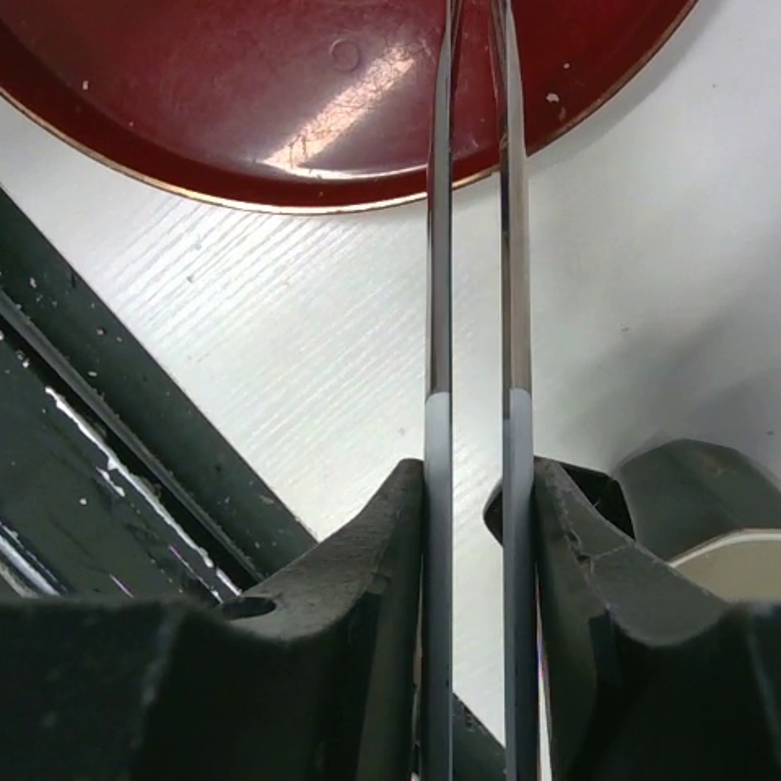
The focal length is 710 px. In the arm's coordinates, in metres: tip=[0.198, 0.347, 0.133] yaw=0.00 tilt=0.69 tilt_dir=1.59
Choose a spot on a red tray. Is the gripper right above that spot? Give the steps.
Red tray: at (249, 101)
Going straight down, the gripper lands at: (490, 372)
Error right in the image ~ -0.085 m
Error up in the image ~ 0.098 m
Image right, in the arm's axes = (cos(yaw), sin(yaw)) = (cos(0.00), sin(0.00)) = (1.000, 0.000)
Image up, in the arm's axes = (-sin(yaw), cos(yaw)) = (0.000, 1.000)
Move = error right * image right + error up * image up = -0.085 * (1.000, 0.000) + 0.098 * (0.000, 1.000) = (-0.085, 0.098) m
Target = tip + move = (0.198, 0.347) + (-0.085, 0.098) = (0.113, 0.445) m
Length of the move = sqrt((-0.085)**2 + 0.098**2) = 0.130 m
Lined up (within 0.02 m)? 0.130 >= 0.02, so no
